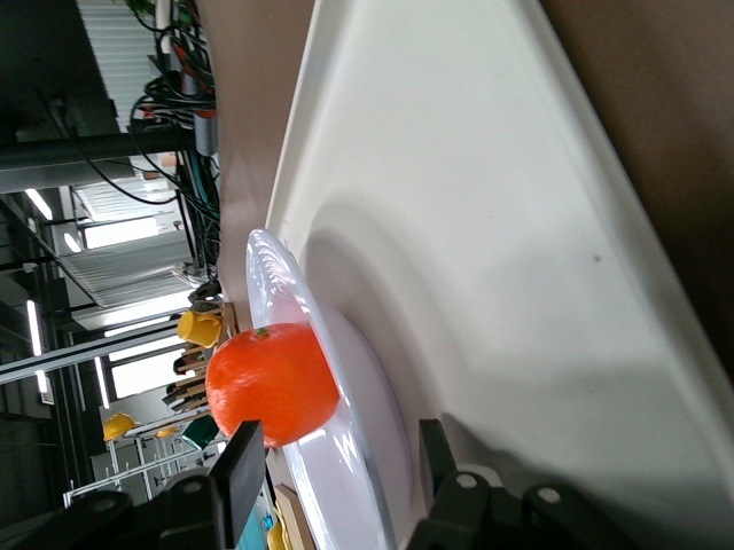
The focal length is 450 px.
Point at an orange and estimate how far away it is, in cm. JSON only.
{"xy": [268, 375], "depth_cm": 21.7}
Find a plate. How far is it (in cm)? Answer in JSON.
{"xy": [350, 466], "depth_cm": 25.5}
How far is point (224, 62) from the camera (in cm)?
44.1
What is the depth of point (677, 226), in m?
0.077
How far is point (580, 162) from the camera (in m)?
0.085
